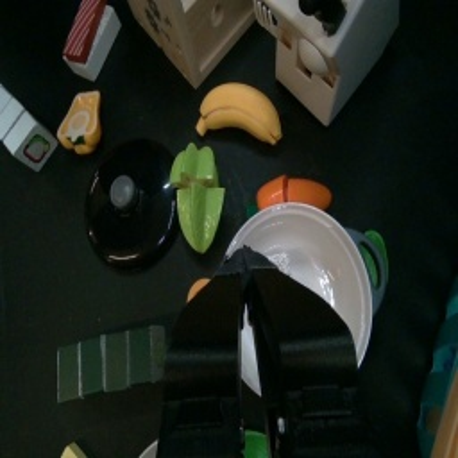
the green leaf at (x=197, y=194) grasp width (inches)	1.8
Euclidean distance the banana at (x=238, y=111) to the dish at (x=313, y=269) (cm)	14.4
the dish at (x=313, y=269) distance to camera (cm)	24.8
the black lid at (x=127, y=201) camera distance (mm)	281
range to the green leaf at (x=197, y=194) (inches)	10.2
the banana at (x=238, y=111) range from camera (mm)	296
